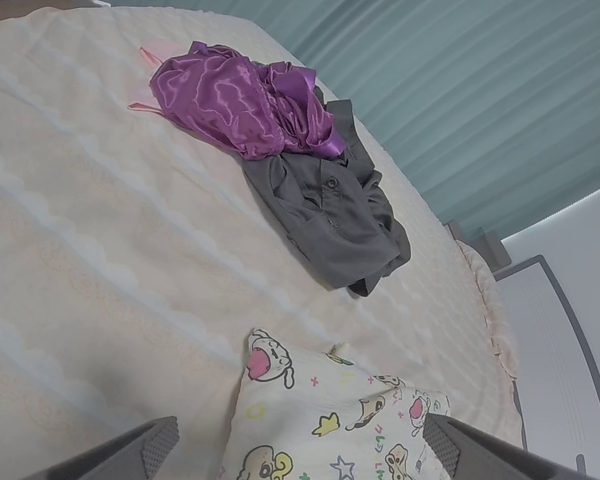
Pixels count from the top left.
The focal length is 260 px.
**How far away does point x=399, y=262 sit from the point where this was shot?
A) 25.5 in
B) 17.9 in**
B)

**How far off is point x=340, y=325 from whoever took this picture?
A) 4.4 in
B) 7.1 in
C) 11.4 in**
C)

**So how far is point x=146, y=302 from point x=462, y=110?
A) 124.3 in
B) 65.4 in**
B)

